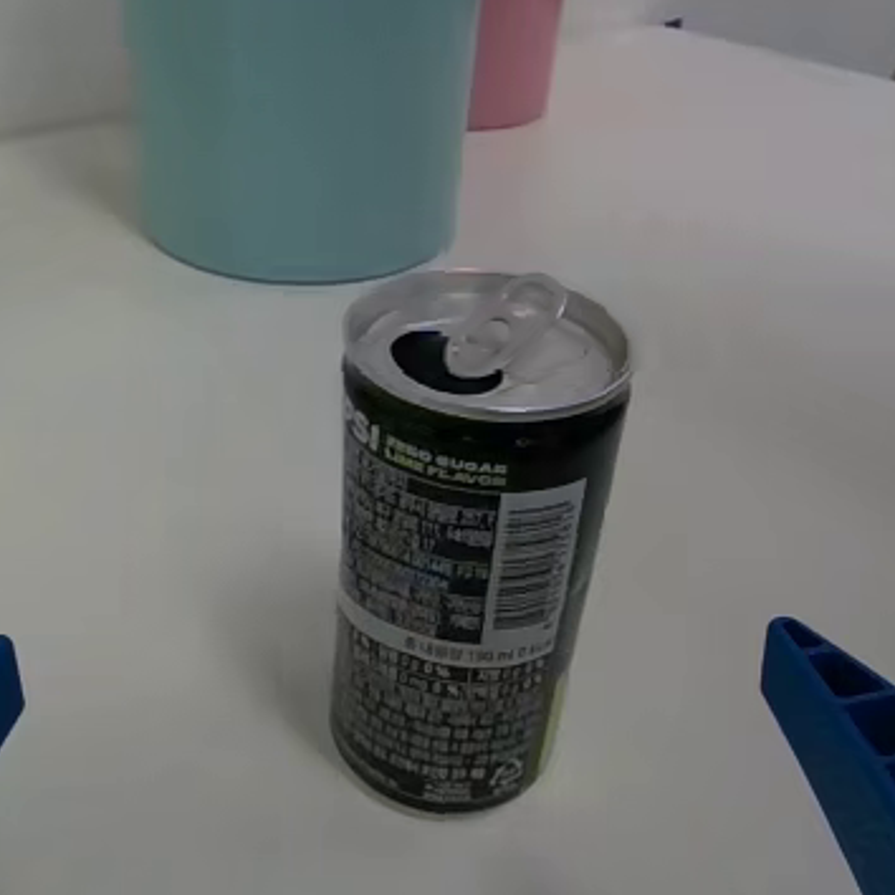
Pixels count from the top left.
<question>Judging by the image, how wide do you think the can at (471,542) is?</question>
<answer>It's about 0.048 meters across.</answer>
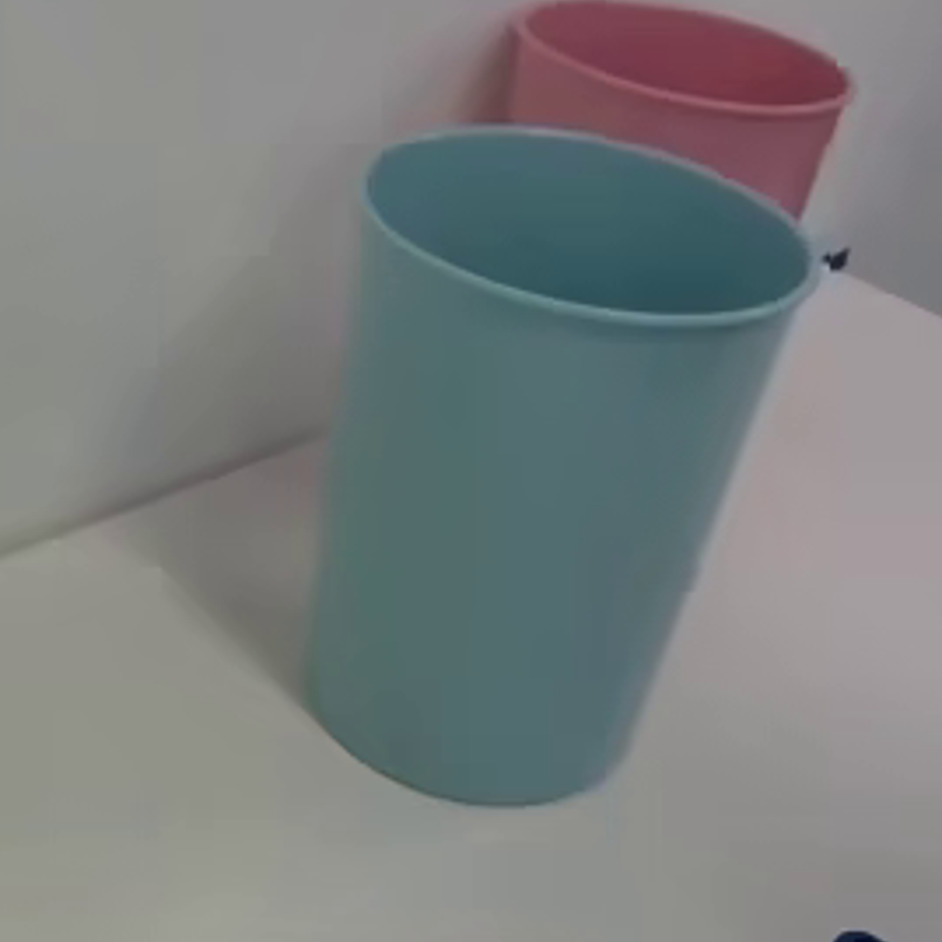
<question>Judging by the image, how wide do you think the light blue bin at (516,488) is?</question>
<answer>It's about 0.145 meters across.</answer>
